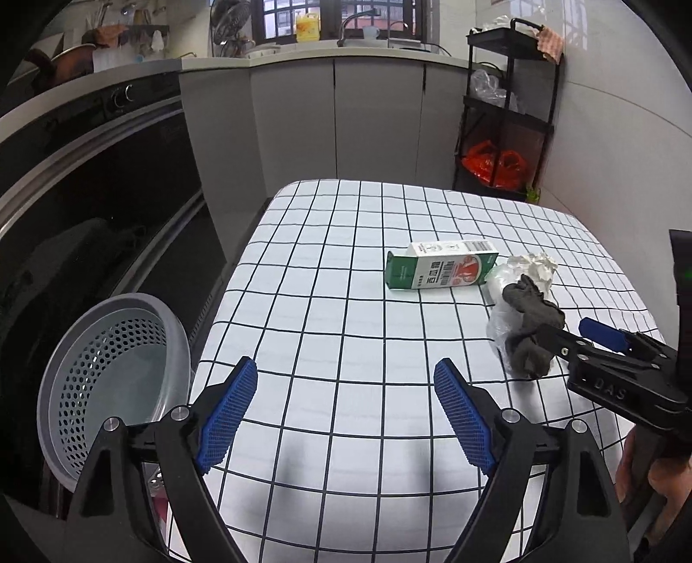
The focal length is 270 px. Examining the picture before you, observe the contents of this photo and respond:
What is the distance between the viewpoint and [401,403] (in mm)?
199

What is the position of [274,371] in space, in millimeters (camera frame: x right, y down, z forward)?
(-63, 72, 221)

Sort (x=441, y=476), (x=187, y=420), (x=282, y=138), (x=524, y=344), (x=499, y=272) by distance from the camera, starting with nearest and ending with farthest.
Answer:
1. (x=187, y=420)
2. (x=441, y=476)
3. (x=524, y=344)
4. (x=499, y=272)
5. (x=282, y=138)

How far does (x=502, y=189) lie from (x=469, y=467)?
86.6 centimetres

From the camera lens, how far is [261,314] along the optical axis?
10.52 inches

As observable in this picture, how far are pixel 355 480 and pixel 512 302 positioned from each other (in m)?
0.203

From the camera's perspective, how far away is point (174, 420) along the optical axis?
0.063 m

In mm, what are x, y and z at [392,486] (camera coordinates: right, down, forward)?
(33, 142, 152)

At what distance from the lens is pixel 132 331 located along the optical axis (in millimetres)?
288

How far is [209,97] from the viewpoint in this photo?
579 mm

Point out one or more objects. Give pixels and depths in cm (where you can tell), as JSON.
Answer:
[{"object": "grey perforated basket", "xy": [108, 368]}, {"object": "carton", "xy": [441, 266], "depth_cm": 26.6}, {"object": "black shelf rack", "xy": [506, 113], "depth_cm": 54.4}, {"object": "grey cloth", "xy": [528, 329], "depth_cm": 19.4}]

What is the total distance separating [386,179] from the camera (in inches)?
44.61

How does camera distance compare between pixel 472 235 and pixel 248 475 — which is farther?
pixel 472 235

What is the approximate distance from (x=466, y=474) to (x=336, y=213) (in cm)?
38.1

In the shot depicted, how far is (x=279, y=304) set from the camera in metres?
0.277

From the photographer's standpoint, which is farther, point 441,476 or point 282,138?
point 282,138

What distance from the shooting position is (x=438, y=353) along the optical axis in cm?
23.1

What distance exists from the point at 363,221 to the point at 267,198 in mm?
1003
